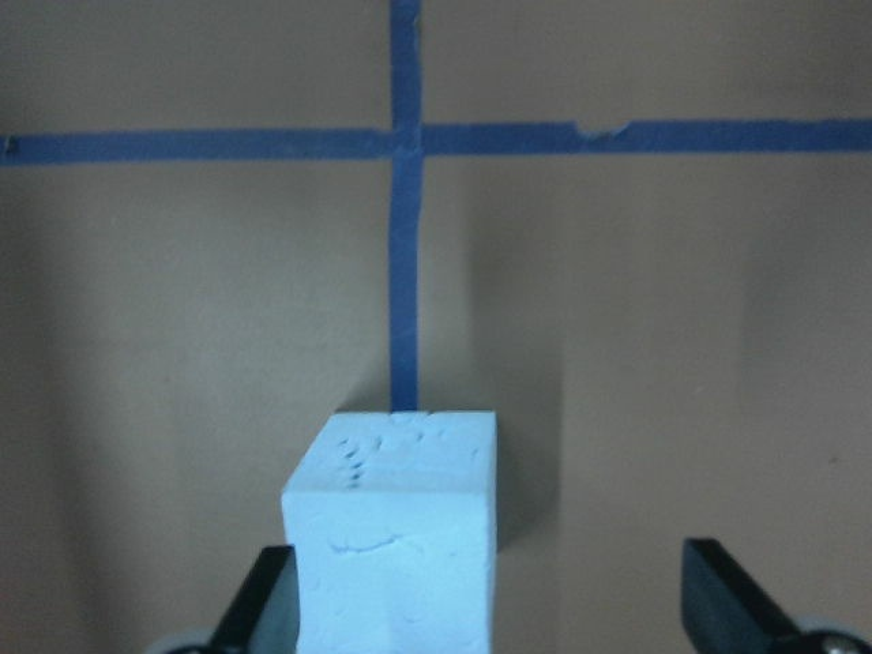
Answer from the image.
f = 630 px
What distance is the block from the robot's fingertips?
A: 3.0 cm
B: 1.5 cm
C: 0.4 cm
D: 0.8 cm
A: 3.0 cm
